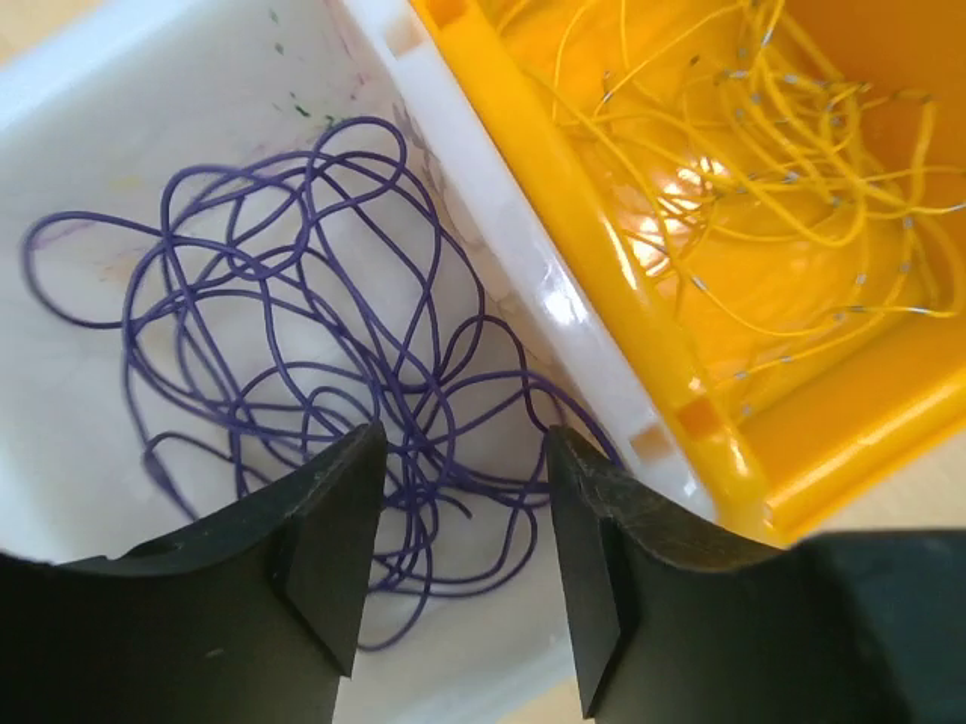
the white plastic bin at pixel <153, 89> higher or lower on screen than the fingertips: higher
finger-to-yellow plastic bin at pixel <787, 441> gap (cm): 8.7
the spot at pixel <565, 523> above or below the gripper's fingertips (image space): below
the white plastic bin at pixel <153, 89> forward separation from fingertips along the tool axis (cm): 4.4
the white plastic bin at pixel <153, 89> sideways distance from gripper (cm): left 6.6
